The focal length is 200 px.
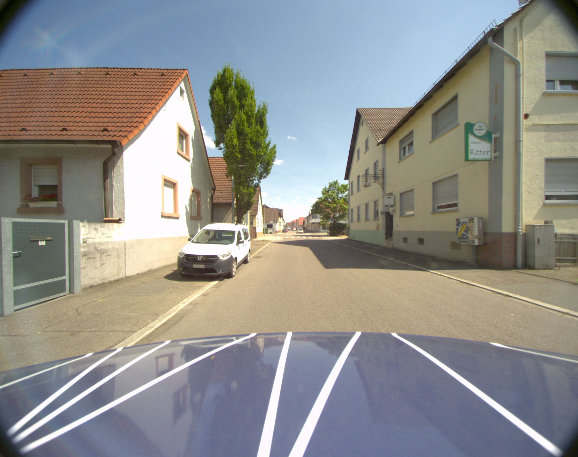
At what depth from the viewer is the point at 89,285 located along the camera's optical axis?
502 cm

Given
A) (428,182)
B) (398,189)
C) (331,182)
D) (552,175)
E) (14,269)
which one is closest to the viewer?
(14,269)

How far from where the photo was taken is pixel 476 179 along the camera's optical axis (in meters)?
7.80

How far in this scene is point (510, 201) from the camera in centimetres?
673

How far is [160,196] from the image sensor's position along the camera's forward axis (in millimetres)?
7809

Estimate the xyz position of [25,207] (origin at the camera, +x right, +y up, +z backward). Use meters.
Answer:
(-7.64, 0.68, -5.86)

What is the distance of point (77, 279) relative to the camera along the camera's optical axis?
4.76 meters

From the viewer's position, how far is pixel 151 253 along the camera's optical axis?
23.8 feet

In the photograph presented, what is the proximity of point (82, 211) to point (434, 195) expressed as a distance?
46.2 feet

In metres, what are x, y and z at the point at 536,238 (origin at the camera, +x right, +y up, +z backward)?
(7.80, -0.25, -6.42)

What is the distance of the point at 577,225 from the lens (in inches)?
263

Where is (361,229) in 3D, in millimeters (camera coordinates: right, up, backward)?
(7633, 114, -21726)

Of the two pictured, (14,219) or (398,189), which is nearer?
(14,219)

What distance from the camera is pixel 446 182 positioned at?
9.57 m

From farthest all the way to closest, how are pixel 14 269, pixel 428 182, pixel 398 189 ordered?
pixel 398 189 → pixel 428 182 → pixel 14 269

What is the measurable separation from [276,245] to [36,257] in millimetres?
15825

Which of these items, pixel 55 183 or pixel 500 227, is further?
pixel 500 227

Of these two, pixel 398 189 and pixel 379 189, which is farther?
pixel 379 189

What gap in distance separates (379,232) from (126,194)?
16281 mm

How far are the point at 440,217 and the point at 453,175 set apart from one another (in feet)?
6.36

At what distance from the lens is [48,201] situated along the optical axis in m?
5.91

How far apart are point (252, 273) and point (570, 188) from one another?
37.2 feet

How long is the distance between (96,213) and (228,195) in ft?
42.1
